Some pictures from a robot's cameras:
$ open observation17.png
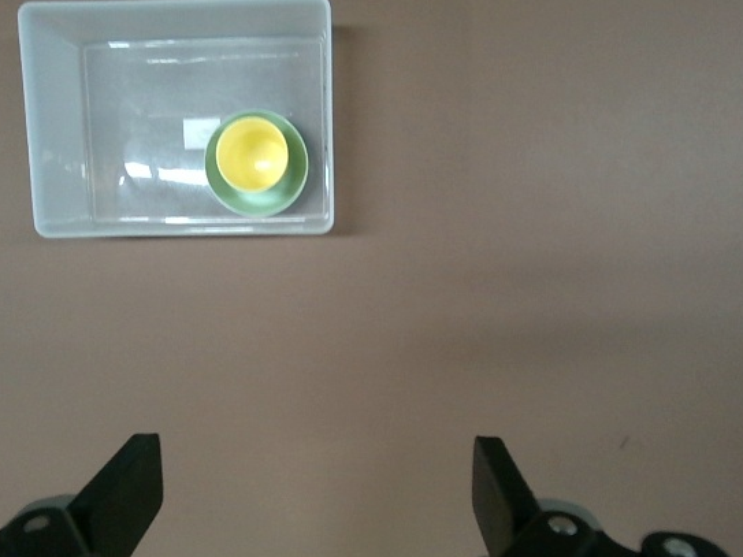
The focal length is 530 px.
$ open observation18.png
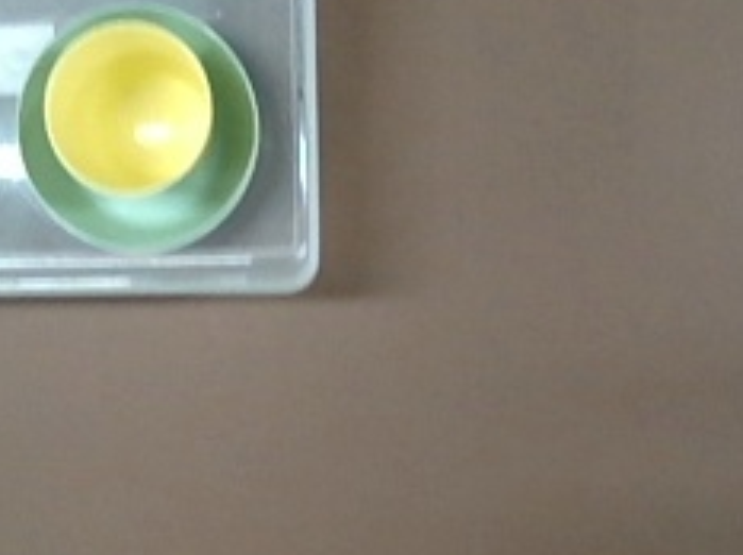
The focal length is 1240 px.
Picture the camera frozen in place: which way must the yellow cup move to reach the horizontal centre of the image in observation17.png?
right

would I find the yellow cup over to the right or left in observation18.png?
left

